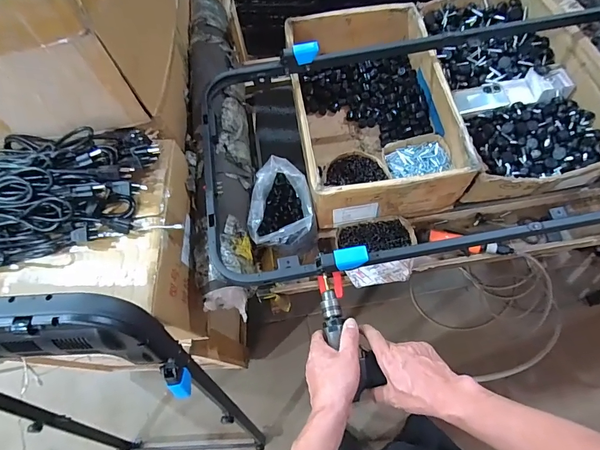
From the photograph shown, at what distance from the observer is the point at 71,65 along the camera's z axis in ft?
1.964

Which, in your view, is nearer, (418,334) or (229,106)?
(229,106)

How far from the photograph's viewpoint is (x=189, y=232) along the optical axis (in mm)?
756

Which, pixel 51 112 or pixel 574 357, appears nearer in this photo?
pixel 51 112

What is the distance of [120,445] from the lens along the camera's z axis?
1.316 meters

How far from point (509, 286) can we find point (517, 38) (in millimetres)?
921

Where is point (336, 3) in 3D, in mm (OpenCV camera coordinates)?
(162, -969, 1595)

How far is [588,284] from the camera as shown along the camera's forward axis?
1.504 meters

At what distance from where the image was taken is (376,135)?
0.993 metres

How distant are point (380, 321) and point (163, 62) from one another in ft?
4.098

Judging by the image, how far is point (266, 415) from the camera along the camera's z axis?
132.2 cm

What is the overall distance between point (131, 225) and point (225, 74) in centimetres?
40.2

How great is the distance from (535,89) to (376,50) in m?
0.423

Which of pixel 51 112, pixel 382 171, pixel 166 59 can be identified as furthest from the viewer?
pixel 382 171

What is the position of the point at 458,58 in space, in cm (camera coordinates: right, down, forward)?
(43.6, -45.7, 99.1)

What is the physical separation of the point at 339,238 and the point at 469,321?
88.3 centimetres

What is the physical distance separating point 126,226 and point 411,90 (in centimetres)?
77.7

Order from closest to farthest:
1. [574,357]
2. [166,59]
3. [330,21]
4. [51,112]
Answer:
[51,112] → [166,59] → [330,21] → [574,357]

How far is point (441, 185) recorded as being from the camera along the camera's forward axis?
773mm

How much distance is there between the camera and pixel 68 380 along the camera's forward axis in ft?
4.526

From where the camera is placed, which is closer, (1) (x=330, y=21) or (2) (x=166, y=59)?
(2) (x=166, y=59)

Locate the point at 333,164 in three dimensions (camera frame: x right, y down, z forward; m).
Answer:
(0.081, -0.146, 0.883)

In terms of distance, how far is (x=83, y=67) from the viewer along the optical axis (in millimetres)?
603
